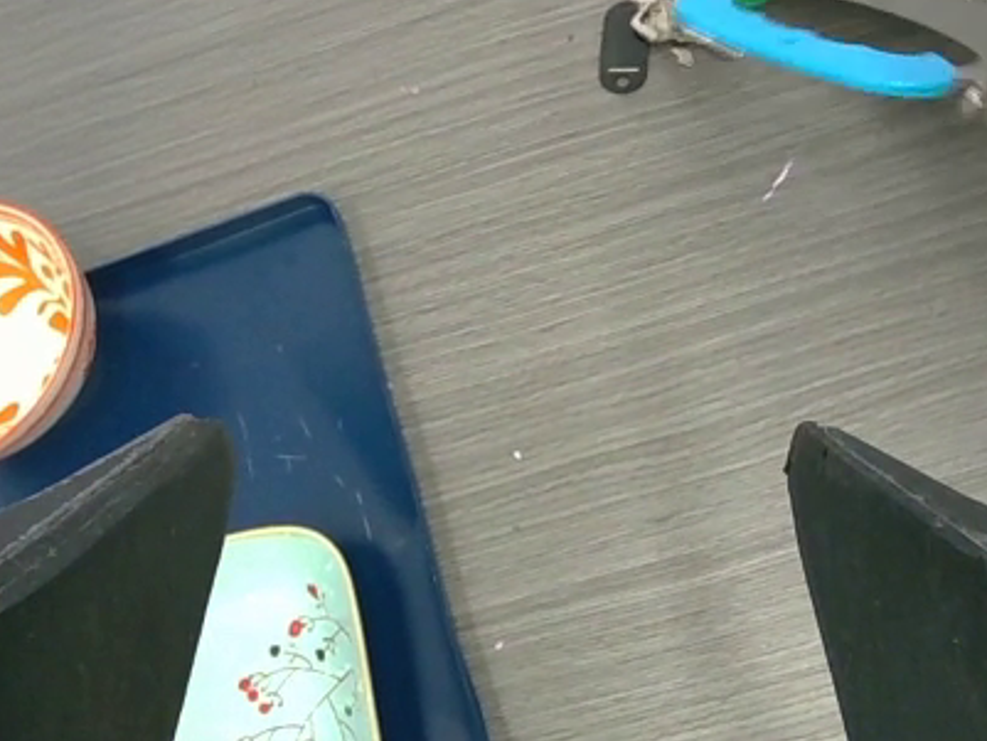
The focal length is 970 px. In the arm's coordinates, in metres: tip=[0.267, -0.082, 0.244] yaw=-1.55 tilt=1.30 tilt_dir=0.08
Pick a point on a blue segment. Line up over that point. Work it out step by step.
Blue segment: pixel (707, 11)
Going straight down, the gripper lands at: (629, 621)
Gap right in the image ≈ 0.046 m
Gap up in the image ≈ 0.220 m
Image right, in the arm's axes = (cos(yaw), sin(yaw)) = (cos(-1.55), sin(-1.55)) = (0.021, -1.000)
Image up, in the arm's axes = (-sin(yaw), cos(yaw)) = (1.000, 0.021)
Move = gap right * image right + gap up * image up = 0.046 * (0.021, -1.000) + 0.220 * (1.000, 0.021) = (0.221, -0.041) m
Target = tip + move = (0.267, -0.082) + (0.221, -0.041) = (0.488, -0.123) m
Distance to move = sqrt(0.221^2 + (-0.041)^2) = 0.225 m
Lined up before moving (within 0.02 m)? 0.225 >= 0.02, so no
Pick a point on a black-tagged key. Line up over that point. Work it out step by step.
Black-tagged key: pixel (623, 52)
Going straight down, the gripper lands at: (629, 621)
Gap right in the image ≈ 0.009 m
Gap up in the image ≈ 0.251 m
Image right, in the arm's axes = (cos(yaw), sin(yaw)) = (cos(-1.55), sin(-1.55)) = (0.021, -1.000)
Image up, in the arm's axes = (-sin(yaw), cos(yaw)) = (1.000, 0.021)
Move = gap right * image right + gap up * image up = 0.009 * (0.021, -1.000) + 0.251 * (1.000, 0.021) = (0.251, -0.004) m
Target = tip + move = (0.267, -0.082) + (0.251, -0.004) = (0.518, -0.086) m
Distance to move = sqrt(0.251^2 + (-0.004)^2) = 0.251 m
Lined up before moving (within 0.02 m)? 0.251 >= 0.02, so no
